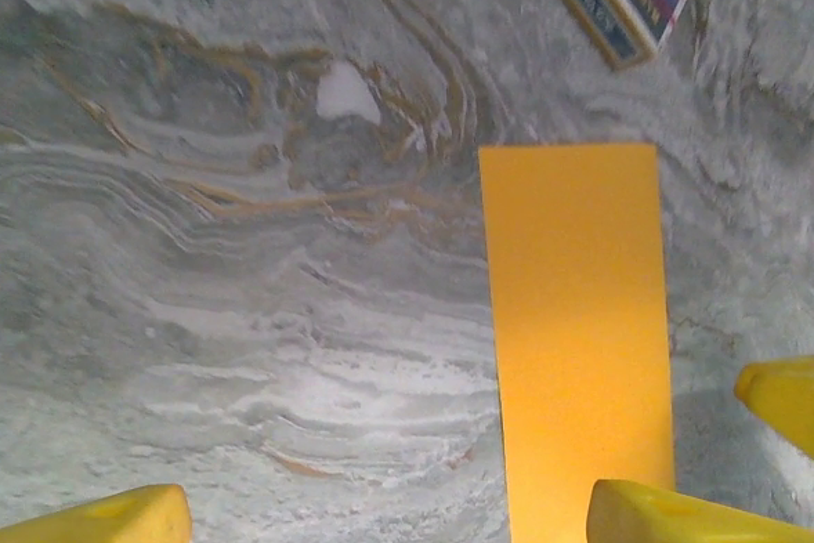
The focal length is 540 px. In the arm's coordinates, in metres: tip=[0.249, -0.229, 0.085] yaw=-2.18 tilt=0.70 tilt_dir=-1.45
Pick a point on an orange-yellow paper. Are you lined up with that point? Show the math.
Orange-yellow paper: at (572, 212)
Spot straight below the gripper: (254, 432)
Error right in the image ≈ 0.129 m
Error up in the image ≈ 0.073 m
Image right, in the arm's axes = (cos(yaw), sin(yaw)) = (cos(-2.18), sin(-2.18)) = (-0.572, -0.820)
Image up, in the arm's axes = (-sin(yaw), cos(yaw)) = (0.820, -0.572)
Move = error right × image right + error up × image up = 0.129 × (-0.572, -0.820) + 0.073 × (0.820, -0.572) = (-0.014, -0.148) m
Goal = tip + move = (0.249, -0.229) + (-0.014, -0.148) = (0.235, -0.377) m
Distance to move = √((-0.014)² + (-0.148)²) = 0.149 m
Lined up (within 0.02 m)? 0.149 ≥ 0.02, so no
